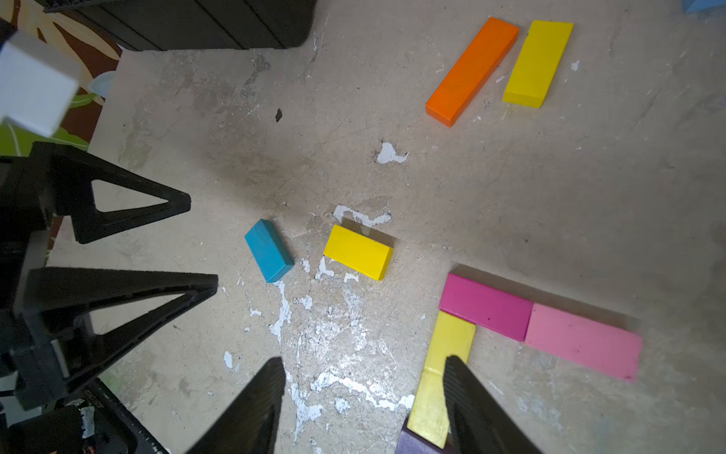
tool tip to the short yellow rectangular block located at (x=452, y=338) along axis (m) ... 0.079
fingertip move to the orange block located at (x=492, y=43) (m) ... right by 0.113, up by 0.121 and forward by 0.204
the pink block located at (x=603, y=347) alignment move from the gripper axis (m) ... right by 0.157 and down by 0.052
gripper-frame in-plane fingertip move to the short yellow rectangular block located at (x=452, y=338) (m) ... right by 0.070 and down by 0.073
